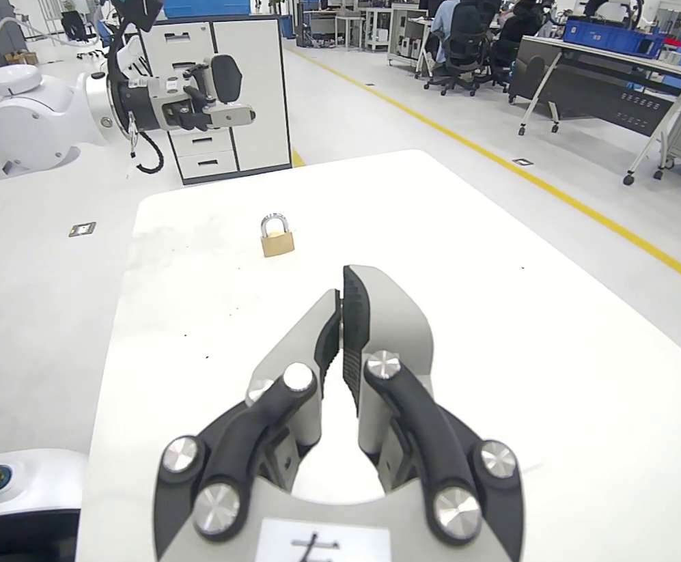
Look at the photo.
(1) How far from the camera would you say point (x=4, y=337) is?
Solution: Roughly 1.265 meters
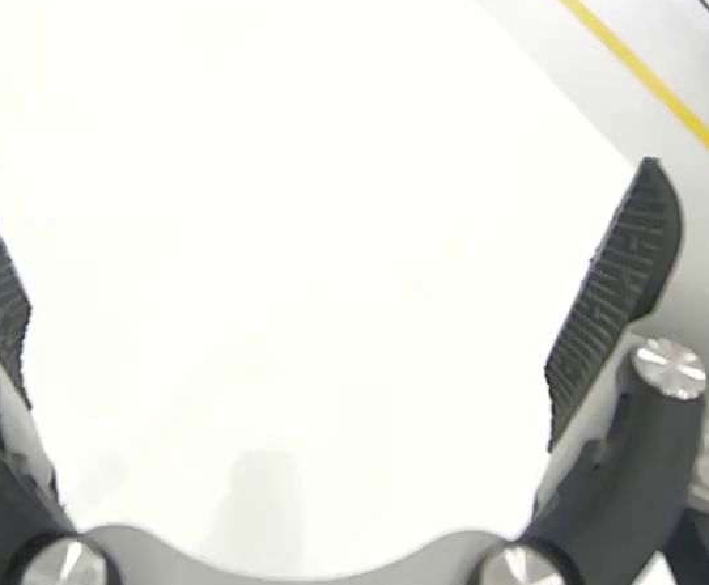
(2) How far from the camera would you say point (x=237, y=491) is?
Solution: Roughly 0.245 meters
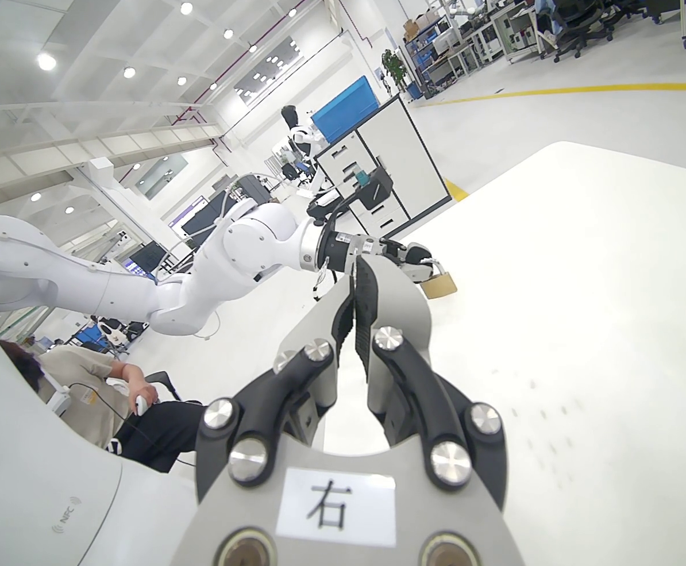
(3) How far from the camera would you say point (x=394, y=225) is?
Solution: Roughly 2.315 meters
